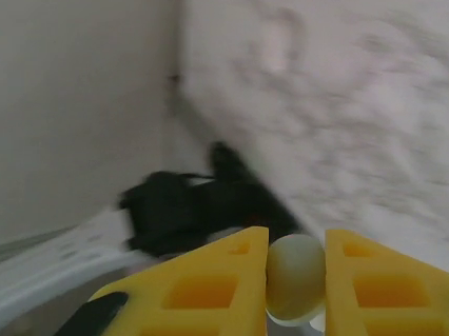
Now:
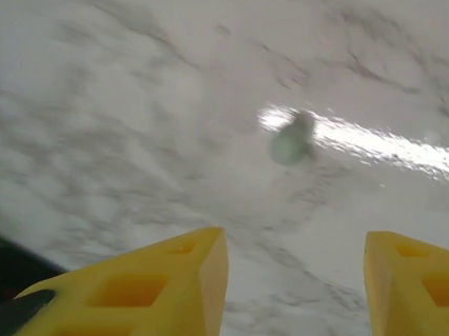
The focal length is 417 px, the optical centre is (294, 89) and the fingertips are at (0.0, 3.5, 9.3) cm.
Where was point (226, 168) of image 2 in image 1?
out of view
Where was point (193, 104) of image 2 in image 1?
out of view
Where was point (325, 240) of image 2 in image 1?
out of view
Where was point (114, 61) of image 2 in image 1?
[403, 73]
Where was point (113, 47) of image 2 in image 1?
[405, 63]
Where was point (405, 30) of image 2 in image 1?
out of view
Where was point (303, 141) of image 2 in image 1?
out of view
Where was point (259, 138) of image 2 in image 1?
out of view
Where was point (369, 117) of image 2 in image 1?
out of view
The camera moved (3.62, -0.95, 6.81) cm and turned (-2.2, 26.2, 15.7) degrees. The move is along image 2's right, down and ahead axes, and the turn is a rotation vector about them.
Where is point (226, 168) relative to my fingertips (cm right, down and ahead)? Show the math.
Match in image 1: out of view, so can't triangulate
Depth by eye ≈ 23.5 cm
Right of the camera = (x - centre x) * depth / focal length = (226 - 294) * 23.5 / 417 = -3.8 cm
Down from the camera = (y - centre y) * depth / focal length = (168 - 89) * 23.5 / 417 = 4.5 cm
Offset = (right, down, depth) - fingertips = (-3.8, 4.5, 23.5) - (0.0, 3.5, 9.3) = (-3.8, 1.0, 14.2) cm
Between the fingers? no
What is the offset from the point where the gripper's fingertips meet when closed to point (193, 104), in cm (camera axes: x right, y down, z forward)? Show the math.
Match in image 1: out of view, so can't triangulate
Depth by eye ≈ 23.0 cm
Right of the camera = (x - centre x) * depth / focal length = (193 - 294) * 23.0 / 417 = -5.6 cm
Down from the camera = (y - centre y) * depth / focal length = (104 - 89) * 23.0 / 417 = 0.8 cm
Offset = (right, down, depth) - fingertips = (-5.6, 0.8, 23.0) - (0.0, 3.5, 9.3) = (-5.6, -2.7, 13.7) cm
Between the fingers? no
